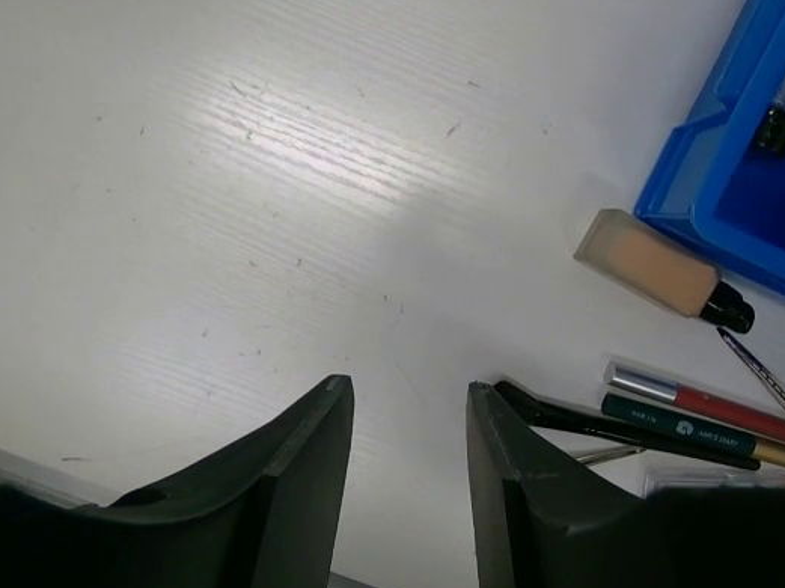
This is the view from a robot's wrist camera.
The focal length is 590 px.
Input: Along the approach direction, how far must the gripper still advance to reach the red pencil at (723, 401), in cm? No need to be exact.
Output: 10 cm in the pointing direction.
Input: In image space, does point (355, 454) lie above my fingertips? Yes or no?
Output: No.
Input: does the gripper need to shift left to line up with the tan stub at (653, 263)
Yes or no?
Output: no
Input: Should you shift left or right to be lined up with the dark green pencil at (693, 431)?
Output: The dark green pencil at (693, 431)? right.
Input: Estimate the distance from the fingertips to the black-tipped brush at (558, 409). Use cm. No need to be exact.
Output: 21 cm.
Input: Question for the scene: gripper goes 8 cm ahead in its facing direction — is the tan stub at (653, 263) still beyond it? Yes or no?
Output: yes
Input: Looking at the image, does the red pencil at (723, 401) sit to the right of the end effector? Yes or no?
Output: yes
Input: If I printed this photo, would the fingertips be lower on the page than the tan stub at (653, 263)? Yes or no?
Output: Yes.
